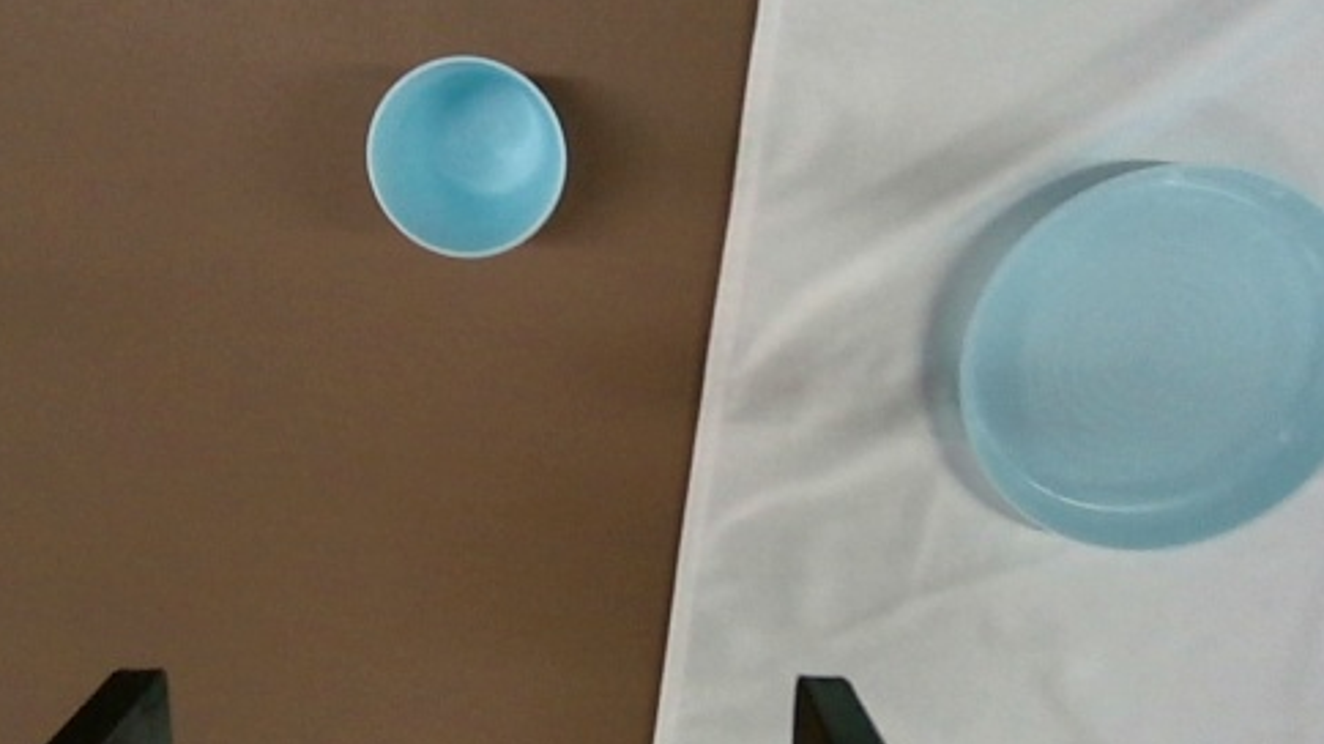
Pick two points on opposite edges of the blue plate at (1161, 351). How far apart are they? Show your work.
True span: about 18.8 cm
Opposite edges: (1155, 162), (1155, 548)
Span in the image = 548 - 162 = 386 px
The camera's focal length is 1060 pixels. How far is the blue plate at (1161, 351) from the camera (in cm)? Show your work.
Depth = focal length * true span / span in the image = 1060 * 18.8 / 386 = 51.6 cm
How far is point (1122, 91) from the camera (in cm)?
47.0
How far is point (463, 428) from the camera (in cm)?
52.7
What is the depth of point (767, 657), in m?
0.55
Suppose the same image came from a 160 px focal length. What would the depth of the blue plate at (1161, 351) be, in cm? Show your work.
Depth = focal length * true span / span in the image = 160 * 18.8 / 386 = 7.8 cm
